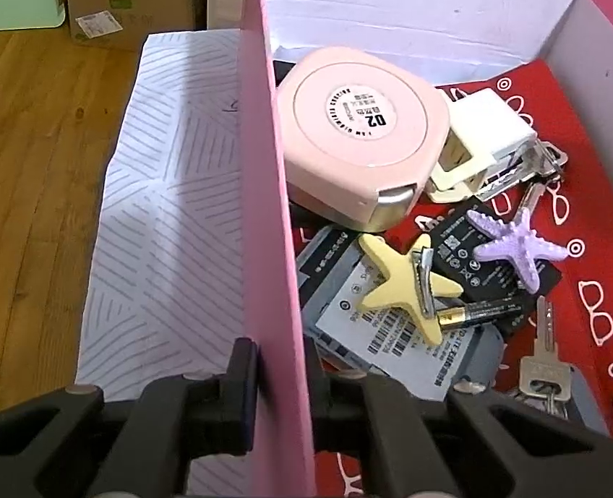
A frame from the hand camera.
Seen from the camera, which is farther off, the surface at (x=311, y=181) or the surface at (x=572, y=50)? -> surface at (x=572, y=50)
What distance is the surface at (x=139, y=316) from the camera at, in cm? -> 21.9
The surface at (x=61, y=89) — depth, in cm? -> 124.4
What's the range from the camera to the surface at (x=347, y=413), in cm? -> 9.5
Estimate depth: the surface at (x=375, y=293). (Unit: cm) -> 21.1
depth of the surface at (x=58, y=368)
(Unit: cm) -> 89.3
Estimate the distance that separates the surface at (x=347, y=413) and the surface at (x=375, y=293). (Unit: cm) -> 11.9
Please give distance of the surface at (x=572, y=50) from the surface at (x=311, y=181). (Unit: cm) -> 20.6
